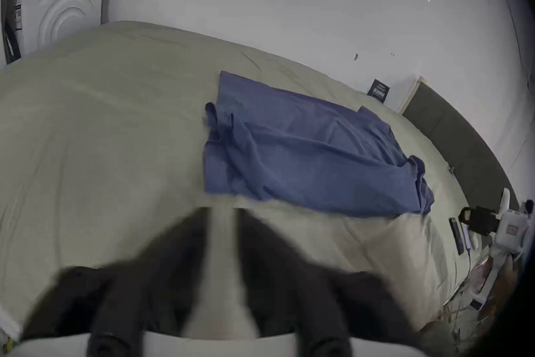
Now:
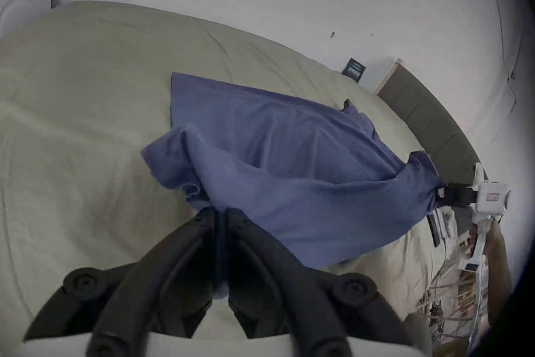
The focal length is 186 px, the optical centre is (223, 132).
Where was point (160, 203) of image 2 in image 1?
[206, 160]
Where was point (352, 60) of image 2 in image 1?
[376, 81]
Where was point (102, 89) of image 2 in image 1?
[159, 83]
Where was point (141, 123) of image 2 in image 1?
[193, 108]
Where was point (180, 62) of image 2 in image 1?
[222, 73]
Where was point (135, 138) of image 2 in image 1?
[188, 116]
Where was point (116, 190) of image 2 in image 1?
[171, 147]
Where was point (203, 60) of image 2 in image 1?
[240, 73]
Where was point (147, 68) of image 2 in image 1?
[195, 74]
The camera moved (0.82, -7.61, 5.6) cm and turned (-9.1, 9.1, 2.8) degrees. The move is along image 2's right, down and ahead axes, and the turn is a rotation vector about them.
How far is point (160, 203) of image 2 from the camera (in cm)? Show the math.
Match in image 1: (206, 160)
Lens distortion: too large to triangulate
Depth by eye ≈ 18.4 cm
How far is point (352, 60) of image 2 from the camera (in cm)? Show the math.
Match in image 1: (376, 81)
Lens distortion: too large to triangulate
Depth by eye ≈ 96.7 cm
